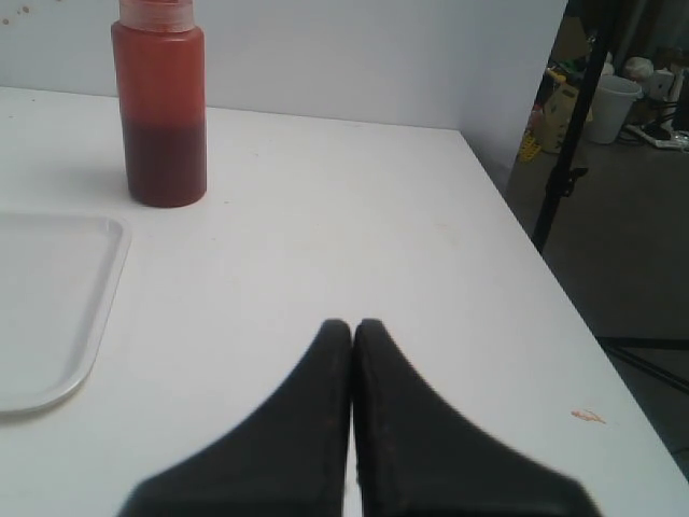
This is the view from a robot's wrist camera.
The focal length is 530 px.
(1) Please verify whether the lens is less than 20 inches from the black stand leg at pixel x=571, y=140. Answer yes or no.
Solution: No
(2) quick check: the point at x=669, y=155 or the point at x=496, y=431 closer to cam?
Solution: The point at x=496, y=431
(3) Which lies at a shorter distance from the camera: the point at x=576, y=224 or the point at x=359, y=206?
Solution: The point at x=359, y=206
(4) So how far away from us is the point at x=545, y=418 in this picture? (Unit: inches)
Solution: 13.2 inches
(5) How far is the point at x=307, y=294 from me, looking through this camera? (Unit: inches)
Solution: 15.9 inches
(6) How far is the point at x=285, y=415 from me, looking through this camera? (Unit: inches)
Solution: 3.0 inches
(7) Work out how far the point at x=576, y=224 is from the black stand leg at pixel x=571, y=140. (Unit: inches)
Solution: 61.1 inches
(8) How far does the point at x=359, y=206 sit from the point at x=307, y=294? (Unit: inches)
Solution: 5.9 inches
